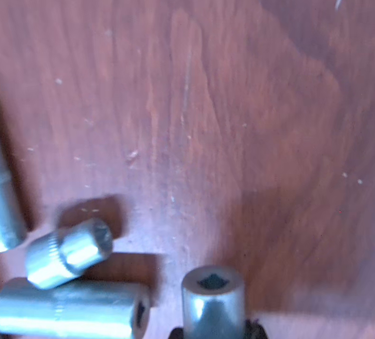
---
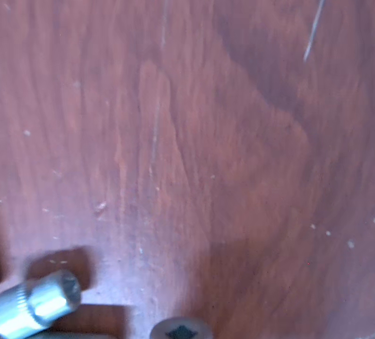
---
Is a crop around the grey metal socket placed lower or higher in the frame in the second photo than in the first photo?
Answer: lower
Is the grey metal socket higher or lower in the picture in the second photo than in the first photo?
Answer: lower
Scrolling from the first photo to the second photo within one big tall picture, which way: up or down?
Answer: up
